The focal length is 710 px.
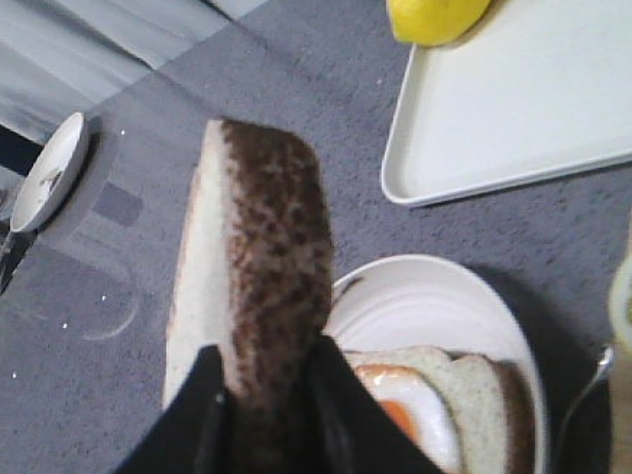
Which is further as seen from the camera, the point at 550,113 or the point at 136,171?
the point at 136,171

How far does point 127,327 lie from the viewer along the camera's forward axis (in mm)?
662

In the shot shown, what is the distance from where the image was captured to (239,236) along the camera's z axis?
0.104 metres

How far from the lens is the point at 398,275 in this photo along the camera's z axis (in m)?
0.376

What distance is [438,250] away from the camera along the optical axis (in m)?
0.388

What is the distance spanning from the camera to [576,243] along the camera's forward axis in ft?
1.077

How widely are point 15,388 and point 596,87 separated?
0.728 metres

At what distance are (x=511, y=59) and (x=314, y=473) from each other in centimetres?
36.7

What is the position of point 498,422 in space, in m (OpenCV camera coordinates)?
(0.070, 0.072, 0.288)

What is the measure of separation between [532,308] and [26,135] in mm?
1273

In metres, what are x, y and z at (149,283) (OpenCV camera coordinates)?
(-0.157, 0.045, 0.665)

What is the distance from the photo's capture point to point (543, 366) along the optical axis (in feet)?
1.017

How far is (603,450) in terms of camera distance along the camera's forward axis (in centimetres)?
27.5

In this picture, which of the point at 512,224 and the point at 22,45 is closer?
the point at 512,224

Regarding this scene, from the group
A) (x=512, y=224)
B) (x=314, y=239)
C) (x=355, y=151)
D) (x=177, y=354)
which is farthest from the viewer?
(x=355, y=151)

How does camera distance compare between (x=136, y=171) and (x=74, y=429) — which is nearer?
(x=74, y=429)

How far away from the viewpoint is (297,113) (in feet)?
1.949

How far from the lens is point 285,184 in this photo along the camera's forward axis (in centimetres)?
10.9

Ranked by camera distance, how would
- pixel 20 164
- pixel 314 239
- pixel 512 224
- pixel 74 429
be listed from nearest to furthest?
pixel 314 239, pixel 512 224, pixel 74 429, pixel 20 164

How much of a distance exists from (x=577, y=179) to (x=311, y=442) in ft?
0.924

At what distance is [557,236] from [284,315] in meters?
0.264

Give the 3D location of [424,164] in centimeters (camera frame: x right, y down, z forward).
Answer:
(6.5, -4.4, 43.2)

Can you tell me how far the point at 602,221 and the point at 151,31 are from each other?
73.7 centimetres
